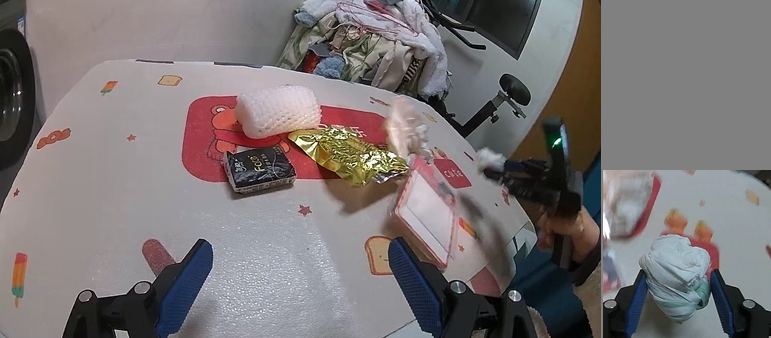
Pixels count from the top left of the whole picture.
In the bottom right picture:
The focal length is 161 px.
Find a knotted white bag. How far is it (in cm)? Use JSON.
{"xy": [679, 273], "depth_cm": 9.6}
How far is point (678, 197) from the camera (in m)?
0.289
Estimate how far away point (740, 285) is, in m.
0.217
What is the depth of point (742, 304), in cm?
7.5
